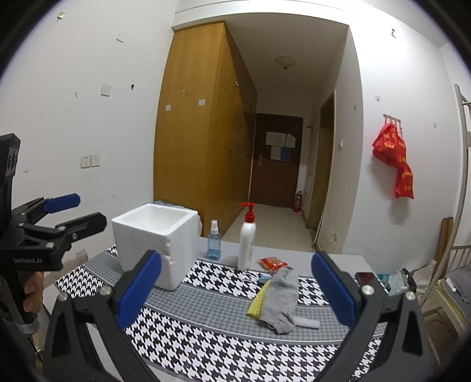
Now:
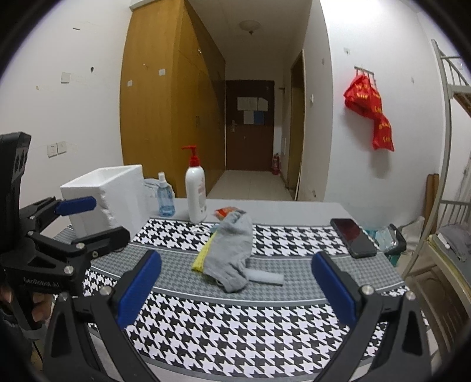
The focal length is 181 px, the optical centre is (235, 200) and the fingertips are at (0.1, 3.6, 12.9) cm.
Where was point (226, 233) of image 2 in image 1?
[278, 286]
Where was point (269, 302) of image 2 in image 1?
[309, 341]
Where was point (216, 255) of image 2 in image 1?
[270, 305]
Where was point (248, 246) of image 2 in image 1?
[295, 298]
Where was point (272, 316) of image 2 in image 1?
[311, 351]
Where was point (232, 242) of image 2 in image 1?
[283, 295]
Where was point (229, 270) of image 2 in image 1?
[281, 317]
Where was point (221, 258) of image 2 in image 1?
[274, 307]
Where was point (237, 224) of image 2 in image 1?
[287, 279]
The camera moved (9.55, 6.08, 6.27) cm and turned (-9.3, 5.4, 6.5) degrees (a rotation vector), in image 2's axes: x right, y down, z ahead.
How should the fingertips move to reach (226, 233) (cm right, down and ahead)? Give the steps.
In image 1: (278, 286)
Lens distortion: too large to triangulate
Depth ~ 34.6 cm
Right of the camera = (x - centre x) * depth / focal length = (226 - 235) * 34.6 / 181 = -1.7 cm
Down from the camera = (y - centre y) * depth / focal length = (233 - 200) * 34.6 / 181 = 6.3 cm
Offset = (right, down, depth) - fingertips = (-1.7, 6.3, 34.6) - (0.1, 3.6, 12.9) = (-1.8, 2.7, 21.7) cm
If I closed now, would that point be between the fingertips? no
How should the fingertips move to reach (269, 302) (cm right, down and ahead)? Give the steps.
In image 1: (309, 341)
Lens distortion: too large to triangulate
Depth ~ 24.4 cm
Right of the camera ~ 5.1 cm
Down from the camera ~ 15.8 cm
Offset = (right, down, depth) - fingertips = (5.1, 15.8, 24.4) - (0.1, 3.6, 12.9) = (5.0, 12.2, 11.5) cm
If I closed now, would that point be between the fingertips? no
